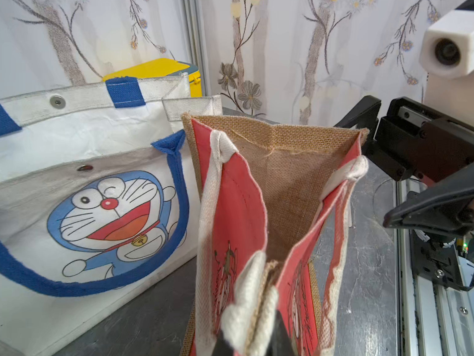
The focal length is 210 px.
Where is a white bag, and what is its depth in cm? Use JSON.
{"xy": [83, 211], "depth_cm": 21.4}
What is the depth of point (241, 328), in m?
0.063
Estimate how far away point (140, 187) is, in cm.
23.5
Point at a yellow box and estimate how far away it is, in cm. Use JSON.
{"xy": [161, 67], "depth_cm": 55.1}
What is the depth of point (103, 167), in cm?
20.0
